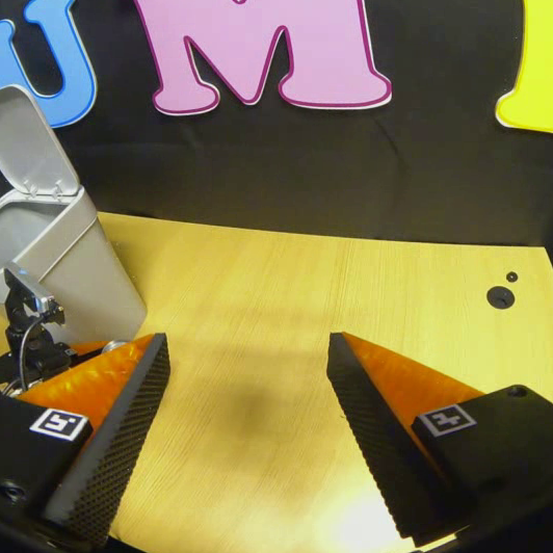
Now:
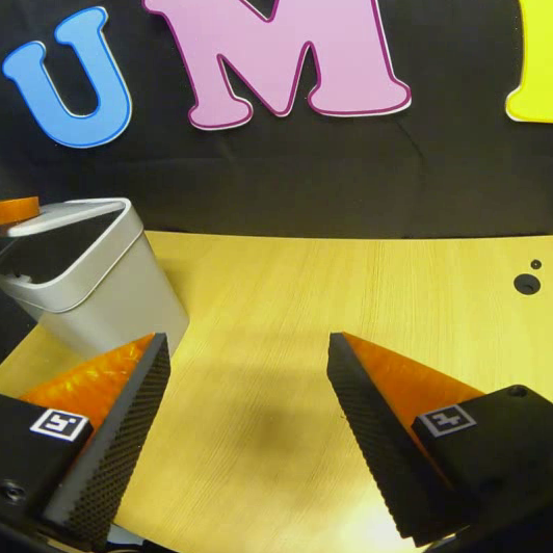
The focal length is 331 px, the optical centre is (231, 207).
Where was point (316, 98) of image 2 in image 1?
[287, 87]
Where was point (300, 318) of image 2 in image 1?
[262, 316]
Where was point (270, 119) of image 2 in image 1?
[238, 106]
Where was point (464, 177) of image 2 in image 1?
[443, 180]
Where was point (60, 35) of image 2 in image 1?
[29, 14]
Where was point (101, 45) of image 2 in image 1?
[68, 24]
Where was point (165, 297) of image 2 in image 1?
[122, 287]
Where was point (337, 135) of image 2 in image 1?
[309, 128]
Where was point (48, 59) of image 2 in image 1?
[16, 38]
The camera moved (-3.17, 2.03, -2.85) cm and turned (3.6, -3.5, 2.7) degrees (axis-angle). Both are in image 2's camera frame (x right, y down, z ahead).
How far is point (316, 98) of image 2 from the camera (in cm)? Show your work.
In image 1: (287, 87)
Lens distortion: too large to triangulate
Depth by eye ≈ 46.6 cm
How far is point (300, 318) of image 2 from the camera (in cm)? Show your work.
In image 1: (262, 316)
Lens distortion: too large to triangulate
Depth by eye ≈ 54.2 cm
